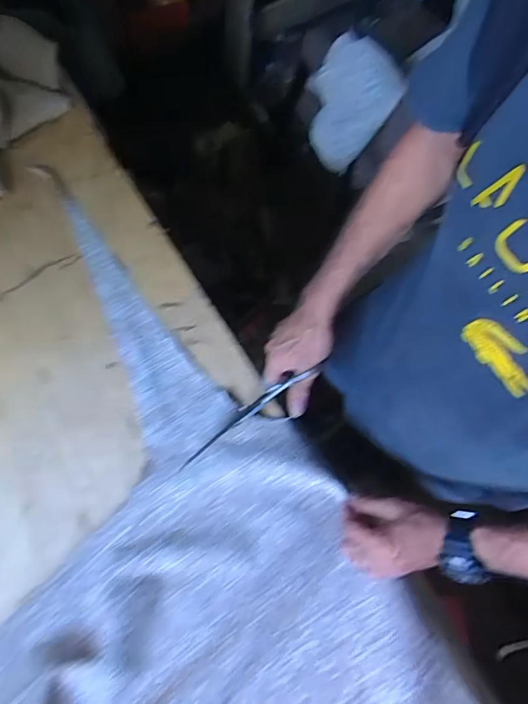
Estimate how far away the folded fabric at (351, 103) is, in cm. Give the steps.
Opposite edges: (386, 51), (312, 148)
Real span: about 25.6 cm
Span in pixels = sqrt((386 - 312)^2 + (148 - 51)^2) = 122 px
Focal length: about 430 px
Depth = focal length * real span / span in pixels = 430 * 25.6 / 122 = 90.2 cm
